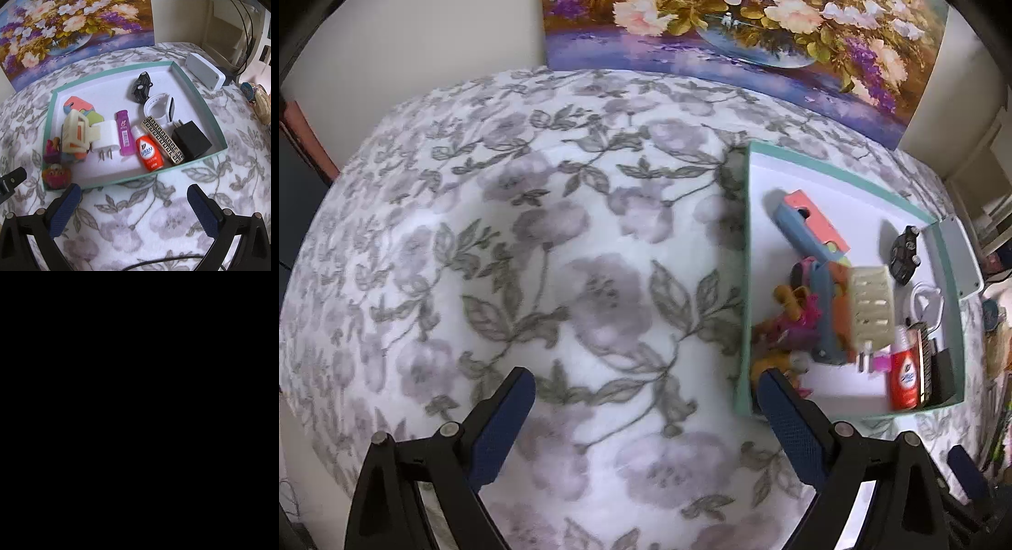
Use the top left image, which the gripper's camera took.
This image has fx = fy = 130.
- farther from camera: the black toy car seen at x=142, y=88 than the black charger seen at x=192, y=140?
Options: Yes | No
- Yes
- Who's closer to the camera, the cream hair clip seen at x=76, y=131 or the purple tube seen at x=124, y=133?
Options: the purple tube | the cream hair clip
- the cream hair clip
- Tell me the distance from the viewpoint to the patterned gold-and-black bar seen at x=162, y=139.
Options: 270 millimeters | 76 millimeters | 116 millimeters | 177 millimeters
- 177 millimeters
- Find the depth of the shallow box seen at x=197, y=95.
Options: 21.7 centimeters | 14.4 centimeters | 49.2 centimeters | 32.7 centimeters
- 21.7 centimeters
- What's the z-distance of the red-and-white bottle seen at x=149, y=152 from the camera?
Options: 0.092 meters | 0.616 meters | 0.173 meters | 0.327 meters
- 0.173 meters
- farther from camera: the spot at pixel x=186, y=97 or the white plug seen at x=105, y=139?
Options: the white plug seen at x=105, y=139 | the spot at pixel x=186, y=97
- the spot at pixel x=186, y=97
